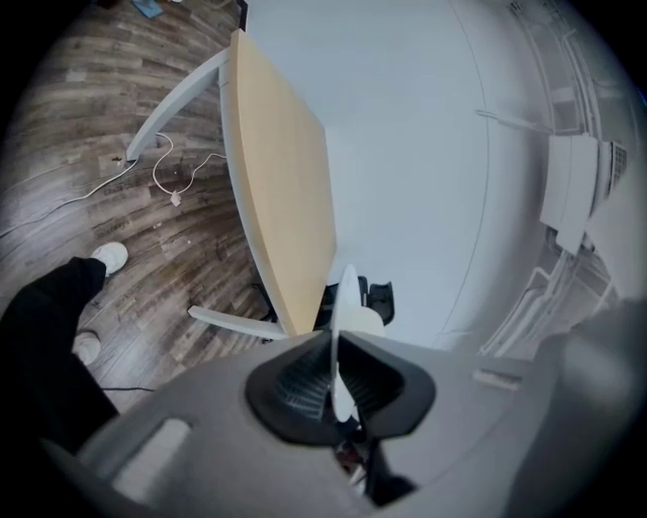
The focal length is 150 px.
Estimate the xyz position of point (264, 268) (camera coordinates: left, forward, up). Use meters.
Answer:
(0.165, 0.383, -0.028)

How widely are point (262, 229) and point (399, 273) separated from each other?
1388 mm

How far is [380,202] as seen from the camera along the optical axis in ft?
3.74

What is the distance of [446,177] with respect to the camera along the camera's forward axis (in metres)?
0.94

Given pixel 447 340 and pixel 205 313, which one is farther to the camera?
pixel 447 340

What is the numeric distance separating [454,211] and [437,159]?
1.510ft

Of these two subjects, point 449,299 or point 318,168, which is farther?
point 449,299

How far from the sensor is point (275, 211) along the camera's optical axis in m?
0.39

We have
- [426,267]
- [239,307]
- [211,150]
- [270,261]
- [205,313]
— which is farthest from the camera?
[426,267]

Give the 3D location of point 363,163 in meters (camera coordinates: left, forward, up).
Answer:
(-0.270, 1.023, 0.709)

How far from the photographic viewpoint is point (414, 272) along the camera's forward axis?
4.508ft

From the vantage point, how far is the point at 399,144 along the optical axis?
0.91 meters

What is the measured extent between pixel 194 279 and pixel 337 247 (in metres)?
1.12

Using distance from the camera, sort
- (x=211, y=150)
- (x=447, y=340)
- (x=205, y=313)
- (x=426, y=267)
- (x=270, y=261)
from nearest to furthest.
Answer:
(x=270, y=261) → (x=205, y=313) → (x=211, y=150) → (x=426, y=267) → (x=447, y=340)

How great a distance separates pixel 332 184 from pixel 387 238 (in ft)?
2.12

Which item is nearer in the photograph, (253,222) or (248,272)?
(253,222)

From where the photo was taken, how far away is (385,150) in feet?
3.11

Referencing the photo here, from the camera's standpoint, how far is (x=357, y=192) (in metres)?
1.13

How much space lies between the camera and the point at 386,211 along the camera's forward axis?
1.16m

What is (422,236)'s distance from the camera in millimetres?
1202

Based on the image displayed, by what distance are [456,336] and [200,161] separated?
344.4 centimetres

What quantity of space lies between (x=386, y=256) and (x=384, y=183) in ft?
2.08

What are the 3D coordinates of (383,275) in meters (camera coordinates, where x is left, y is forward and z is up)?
(-0.554, 1.448, -0.176)
